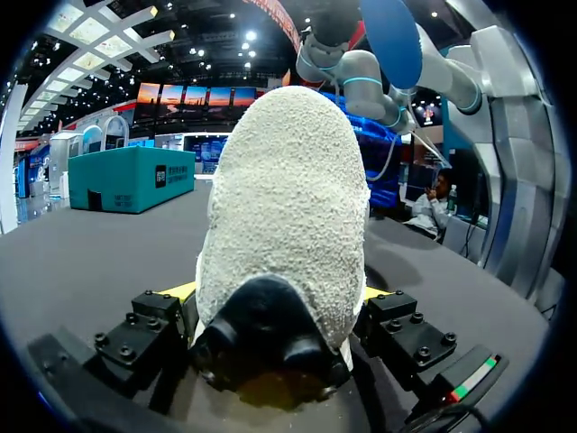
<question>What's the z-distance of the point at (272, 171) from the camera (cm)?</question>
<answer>6.0 cm</answer>
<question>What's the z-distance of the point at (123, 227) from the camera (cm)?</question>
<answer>23.8 cm</answer>
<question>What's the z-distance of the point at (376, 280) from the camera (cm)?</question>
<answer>17.4 cm</answer>
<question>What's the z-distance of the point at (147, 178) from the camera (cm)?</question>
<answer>33.4 cm</answer>
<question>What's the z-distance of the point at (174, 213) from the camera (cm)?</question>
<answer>34.8 cm</answer>
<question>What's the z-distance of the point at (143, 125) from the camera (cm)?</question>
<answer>426.4 cm</answer>
